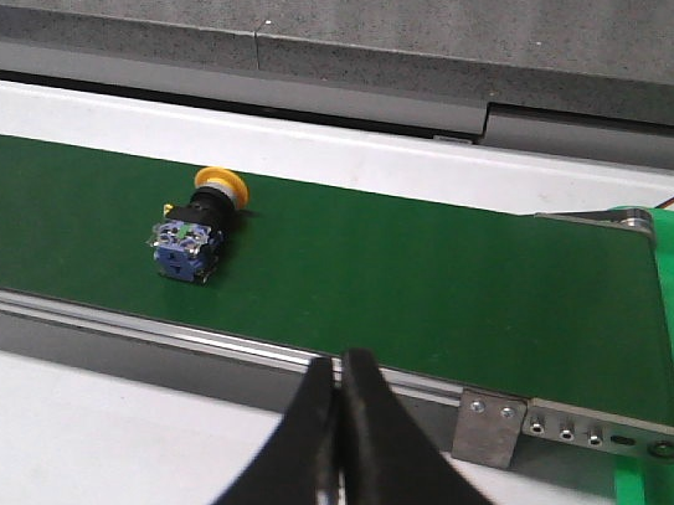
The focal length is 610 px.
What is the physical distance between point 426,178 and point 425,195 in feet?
0.083

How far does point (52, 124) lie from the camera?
0.633 meters

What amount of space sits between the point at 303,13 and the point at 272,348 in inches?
14.98

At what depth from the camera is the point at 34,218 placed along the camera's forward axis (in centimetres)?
42.1

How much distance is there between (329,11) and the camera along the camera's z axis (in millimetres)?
595

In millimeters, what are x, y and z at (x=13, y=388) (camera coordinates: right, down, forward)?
(-211, 89, 404)

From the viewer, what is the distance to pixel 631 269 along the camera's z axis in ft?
1.258

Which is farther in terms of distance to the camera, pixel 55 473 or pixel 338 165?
pixel 338 165

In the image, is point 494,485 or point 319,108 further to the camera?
point 319,108

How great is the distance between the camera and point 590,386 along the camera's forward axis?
0.323 meters

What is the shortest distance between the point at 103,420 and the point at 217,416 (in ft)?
0.232

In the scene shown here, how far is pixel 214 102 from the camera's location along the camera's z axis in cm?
64.1

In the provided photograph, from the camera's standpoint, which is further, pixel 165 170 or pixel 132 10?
pixel 132 10

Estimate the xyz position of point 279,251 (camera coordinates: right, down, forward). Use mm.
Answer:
(-37, -1, 398)

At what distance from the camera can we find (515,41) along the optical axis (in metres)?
0.552

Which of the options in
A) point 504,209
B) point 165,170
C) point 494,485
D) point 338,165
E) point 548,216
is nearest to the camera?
point 494,485

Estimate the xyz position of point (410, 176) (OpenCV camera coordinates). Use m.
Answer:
(0.069, -0.071, 0.571)

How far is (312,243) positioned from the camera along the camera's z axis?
403mm

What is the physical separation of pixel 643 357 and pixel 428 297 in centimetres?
11.9

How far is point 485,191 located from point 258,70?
0.800 ft

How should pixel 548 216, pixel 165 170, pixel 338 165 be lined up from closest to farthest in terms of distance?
1. pixel 548 216
2. pixel 165 170
3. pixel 338 165

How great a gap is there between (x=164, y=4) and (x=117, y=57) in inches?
2.85

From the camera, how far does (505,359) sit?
0.336 metres
